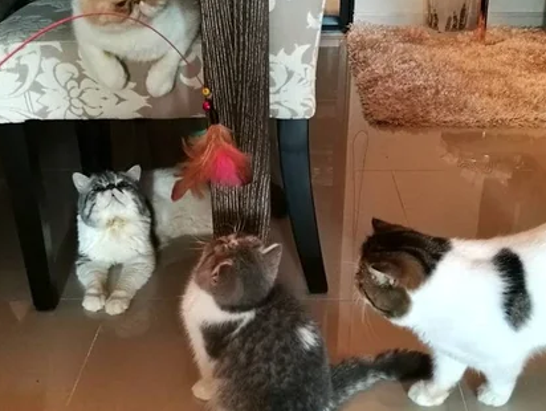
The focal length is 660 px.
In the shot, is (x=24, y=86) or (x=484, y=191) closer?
(x=24, y=86)

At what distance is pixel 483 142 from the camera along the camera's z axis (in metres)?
2.33

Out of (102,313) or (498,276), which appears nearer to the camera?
(498,276)

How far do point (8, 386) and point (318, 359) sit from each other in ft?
2.03

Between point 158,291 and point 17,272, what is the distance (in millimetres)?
364

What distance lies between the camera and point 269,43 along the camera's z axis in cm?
121

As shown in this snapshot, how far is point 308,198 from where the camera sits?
143 cm

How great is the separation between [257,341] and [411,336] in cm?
44

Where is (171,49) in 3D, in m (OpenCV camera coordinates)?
(-0.19, -0.29, 1.25)

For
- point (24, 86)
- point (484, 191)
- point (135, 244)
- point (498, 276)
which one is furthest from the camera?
point (484, 191)

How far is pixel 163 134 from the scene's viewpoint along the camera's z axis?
2502mm

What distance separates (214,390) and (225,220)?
0.32 metres

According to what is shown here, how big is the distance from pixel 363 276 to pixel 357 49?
7.74ft

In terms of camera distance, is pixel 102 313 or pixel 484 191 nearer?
pixel 102 313

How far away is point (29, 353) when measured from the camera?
4.54ft

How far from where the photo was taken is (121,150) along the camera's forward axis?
7.71ft

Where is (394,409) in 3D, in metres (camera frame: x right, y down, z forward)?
(0.23, 0.38, 1.23)

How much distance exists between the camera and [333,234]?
70.2 inches

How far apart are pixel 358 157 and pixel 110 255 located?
0.97m

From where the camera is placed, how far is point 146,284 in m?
1.60

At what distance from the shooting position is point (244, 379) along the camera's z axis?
1109 millimetres

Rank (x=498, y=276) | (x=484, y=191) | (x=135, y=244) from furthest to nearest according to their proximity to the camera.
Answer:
1. (x=484, y=191)
2. (x=135, y=244)
3. (x=498, y=276)

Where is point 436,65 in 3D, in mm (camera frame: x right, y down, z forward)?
(742, -633, 2985)
